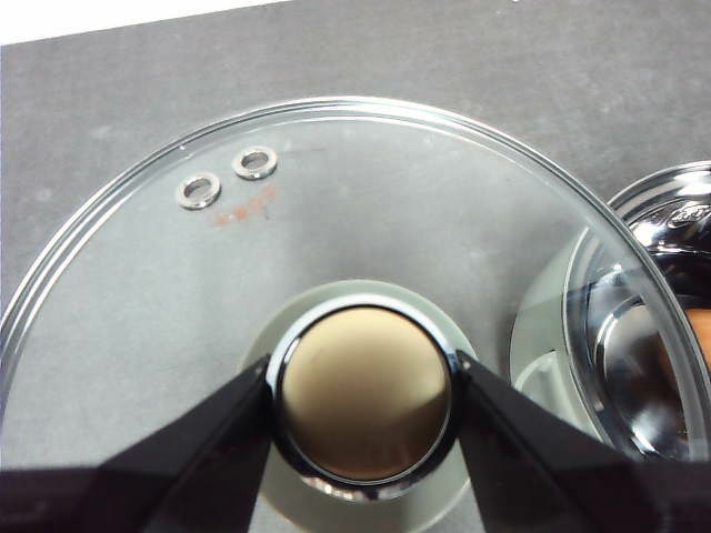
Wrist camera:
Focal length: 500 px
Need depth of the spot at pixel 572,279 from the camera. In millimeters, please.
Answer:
301 millimeters
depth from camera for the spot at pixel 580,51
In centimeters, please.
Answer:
55.4 centimeters
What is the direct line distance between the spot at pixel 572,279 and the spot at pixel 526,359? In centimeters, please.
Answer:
10.6 centimeters
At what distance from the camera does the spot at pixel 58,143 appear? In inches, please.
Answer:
20.9 inches
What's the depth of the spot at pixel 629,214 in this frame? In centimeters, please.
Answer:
32.6 centimeters
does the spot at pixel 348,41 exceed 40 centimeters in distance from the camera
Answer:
yes
